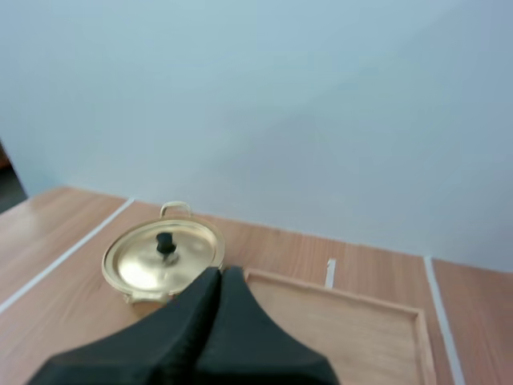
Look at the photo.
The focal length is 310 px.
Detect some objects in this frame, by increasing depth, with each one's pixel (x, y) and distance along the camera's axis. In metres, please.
1. wooden tray: [366, 341], 0.401 m
2. gold pot with lid: [155, 260], 0.426 m

